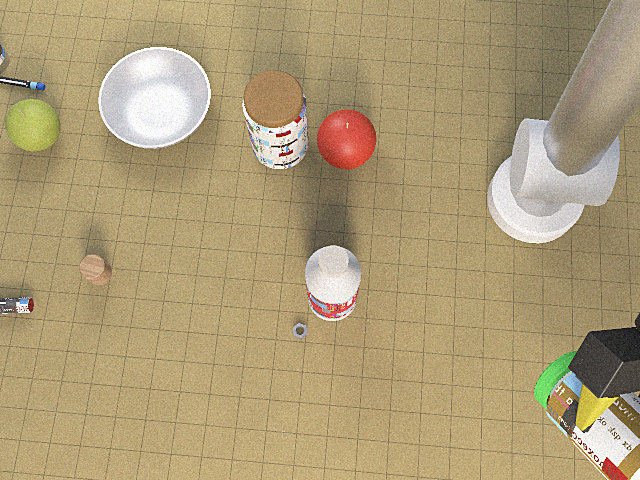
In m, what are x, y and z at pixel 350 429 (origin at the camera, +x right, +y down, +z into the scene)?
(0.035, 0.216, 0.828)

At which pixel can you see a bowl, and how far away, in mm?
(154, 97), 950 mm

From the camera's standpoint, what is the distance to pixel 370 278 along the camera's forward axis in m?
0.88

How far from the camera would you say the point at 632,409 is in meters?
0.55

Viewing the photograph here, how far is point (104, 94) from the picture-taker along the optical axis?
3.031 feet

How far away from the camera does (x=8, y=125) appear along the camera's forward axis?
0.89 meters

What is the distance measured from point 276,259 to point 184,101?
0.25 meters

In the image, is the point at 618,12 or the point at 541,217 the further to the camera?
the point at 541,217

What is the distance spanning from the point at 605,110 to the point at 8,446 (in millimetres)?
726

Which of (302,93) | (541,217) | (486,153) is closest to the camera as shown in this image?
(302,93)

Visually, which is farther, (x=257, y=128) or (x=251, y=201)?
(x=251, y=201)

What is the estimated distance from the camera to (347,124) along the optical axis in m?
0.85

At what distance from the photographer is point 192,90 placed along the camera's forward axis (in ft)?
3.11

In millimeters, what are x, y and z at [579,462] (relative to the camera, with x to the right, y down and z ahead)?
(292, 250, 815)

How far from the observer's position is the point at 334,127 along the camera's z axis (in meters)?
0.87

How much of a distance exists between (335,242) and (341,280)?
163mm

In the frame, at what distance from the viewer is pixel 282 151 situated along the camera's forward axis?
866 millimetres

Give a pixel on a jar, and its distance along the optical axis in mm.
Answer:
(276,119), 799 mm

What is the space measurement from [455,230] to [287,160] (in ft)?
0.74
